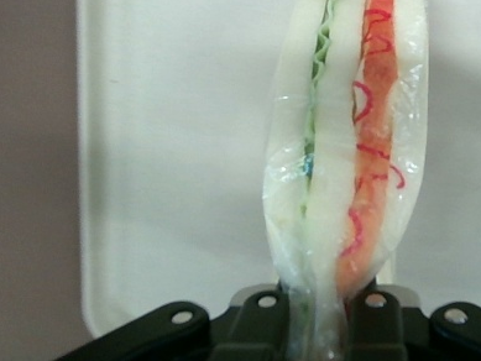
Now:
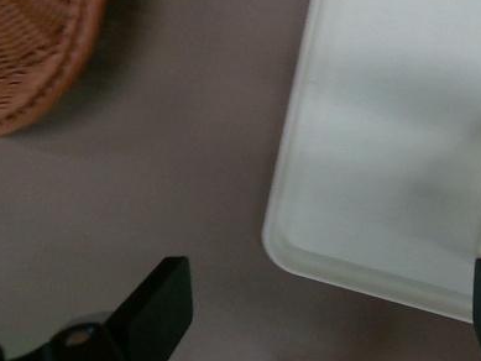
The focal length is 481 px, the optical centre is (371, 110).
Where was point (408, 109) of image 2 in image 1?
[263, 105]
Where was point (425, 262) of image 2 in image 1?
hidden
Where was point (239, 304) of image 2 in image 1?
out of view
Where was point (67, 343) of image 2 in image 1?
on the gripper
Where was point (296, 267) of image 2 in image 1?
hidden
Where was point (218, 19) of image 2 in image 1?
out of view
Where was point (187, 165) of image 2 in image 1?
out of view
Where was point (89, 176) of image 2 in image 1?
out of view
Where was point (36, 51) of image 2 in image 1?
out of view
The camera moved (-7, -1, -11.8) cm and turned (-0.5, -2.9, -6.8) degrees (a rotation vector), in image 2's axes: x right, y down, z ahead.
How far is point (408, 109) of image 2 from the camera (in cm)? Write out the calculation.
In image 1: (263, 105)
Lens distortion: small
Without the rotation = (263, 105) rotated by (0.5, 2.9, 6.8) degrees = (290, 90)
Parallax in x = 290 − 408 = -118 px
Pixels from centre = 290 − 371 = -81 px
Depth = (focal length × move right − pixels from centre × move ahead) ÷ parallax = (481 × (-7) − (-81) × (-11.8)) ÷ (-118) = (-3367 − 955.8) ÷ (-118) = -4322.8 ÷ (-118) = 36.6 cm
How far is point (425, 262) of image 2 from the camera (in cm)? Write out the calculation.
In image 1: hidden, so can't triangulate
Depth ≈ 39.8 cm
